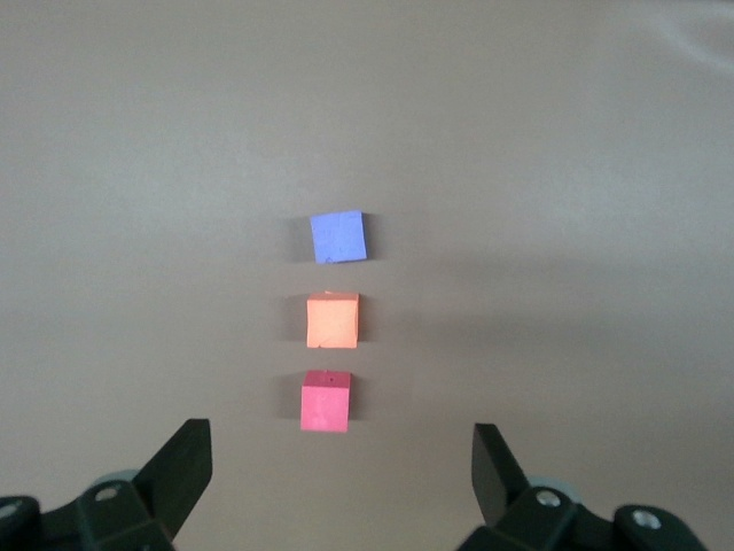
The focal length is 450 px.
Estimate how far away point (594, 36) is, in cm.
56.9
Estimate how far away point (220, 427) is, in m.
0.626
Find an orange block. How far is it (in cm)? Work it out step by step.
Location: (333, 310)
Endpoints: (307, 319), (356, 320)
Apparent size = sqrt((356 - 307)**2 + (320 - 319)**2) = 49 px
Real size ~ 6.0 cm
Depth = focal length * real size / apparent size = 450 * 6.0 / 49 = 55.1 cm
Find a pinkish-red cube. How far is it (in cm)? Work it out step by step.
Location: (325, 390)
Endpoints: (324, 431), (326, 371)
Apparent size = sqrt((326 - 324)**2 + (431 - 371)**2) = 60 px
Real size ~ 7.8 cm
Depth = focal length * real size / apparent size = 450 * 7.8 / 60 = 58.5 cm
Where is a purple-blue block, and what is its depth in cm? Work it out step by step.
Location: (337, 230)
Endpoints: (313, 240), (364, 234)
Apparent size = sqrt((364 - 313)**2 + (240 - 234)**2) = 51 px
Real size ~ 6.2 cm
Depth = focal length * real size / apparent size = 450 * 6.2 / 51 = 54.7 cm
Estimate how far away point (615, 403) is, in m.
0.631
